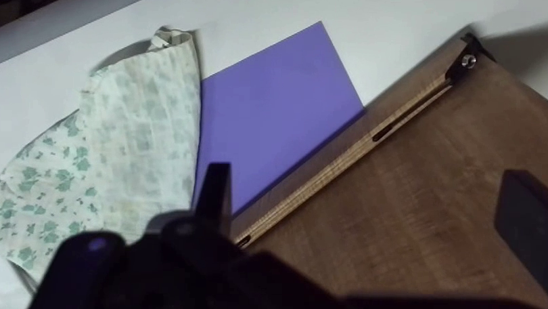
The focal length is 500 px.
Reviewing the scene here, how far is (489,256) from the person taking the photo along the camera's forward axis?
12.64 inches

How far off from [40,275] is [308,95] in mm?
372

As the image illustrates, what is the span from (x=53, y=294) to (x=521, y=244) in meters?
0.13

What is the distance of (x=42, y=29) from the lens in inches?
19.76

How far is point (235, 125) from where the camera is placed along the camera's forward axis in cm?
50.9

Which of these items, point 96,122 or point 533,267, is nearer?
point 533,267

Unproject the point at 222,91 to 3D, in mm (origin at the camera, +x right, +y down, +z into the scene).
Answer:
(-53, -64, 500)

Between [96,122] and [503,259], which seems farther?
[96,122]

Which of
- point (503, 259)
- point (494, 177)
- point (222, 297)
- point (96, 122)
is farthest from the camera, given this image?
point (96, 122)

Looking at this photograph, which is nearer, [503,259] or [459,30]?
[503,259]

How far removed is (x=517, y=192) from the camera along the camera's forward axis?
14.9 cm

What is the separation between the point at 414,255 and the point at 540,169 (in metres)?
0.10

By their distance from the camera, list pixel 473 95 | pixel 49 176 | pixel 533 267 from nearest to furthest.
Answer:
pixel 533 267 < pixel 473 95 < pixel 49 176

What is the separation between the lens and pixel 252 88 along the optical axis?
0.50m

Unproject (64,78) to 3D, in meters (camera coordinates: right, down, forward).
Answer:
(-0.218, -0.080, 0.514)

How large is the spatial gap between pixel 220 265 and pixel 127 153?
0.43 m

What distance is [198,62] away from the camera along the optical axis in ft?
1.62

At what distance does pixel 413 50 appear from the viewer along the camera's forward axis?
47.1cm

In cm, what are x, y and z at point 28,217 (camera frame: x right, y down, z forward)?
(-27.0, 6.9, 55.1)

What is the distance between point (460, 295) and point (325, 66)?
0.25 meters

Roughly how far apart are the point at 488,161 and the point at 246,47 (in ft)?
0.81

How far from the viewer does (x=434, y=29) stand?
0.46m

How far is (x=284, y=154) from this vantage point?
1.677 ft
